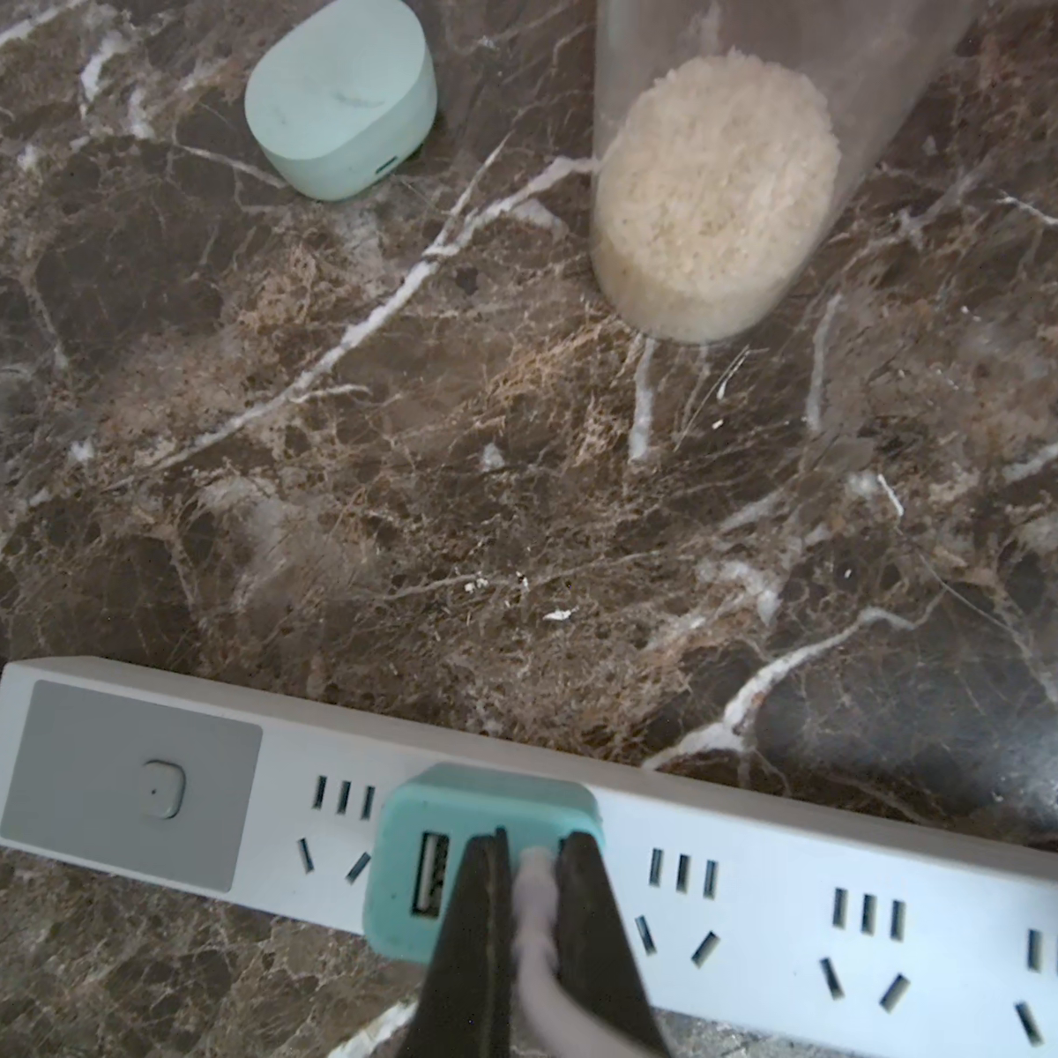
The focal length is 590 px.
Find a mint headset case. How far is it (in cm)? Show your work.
Pixel: (339, 100)
Opposite edges: (264, 153), (427, 42)
Apparent size = sqrt((427 - 264)^2 + (153 - 42)^2) = 197 px
Actual size: about 5.7 cm
Distance from the camera = focal length * actual size / apparent size = 590 * 5.7 / 197 = 17.1 cm
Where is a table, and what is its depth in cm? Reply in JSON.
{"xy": [513, 513], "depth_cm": 18.3}
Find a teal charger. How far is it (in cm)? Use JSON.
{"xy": [484, 800], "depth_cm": 10.9}
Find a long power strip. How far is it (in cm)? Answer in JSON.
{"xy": [770, 853], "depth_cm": 13.9}
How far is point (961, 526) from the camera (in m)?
0.17
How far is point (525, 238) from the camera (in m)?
0.19
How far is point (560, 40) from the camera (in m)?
0.20
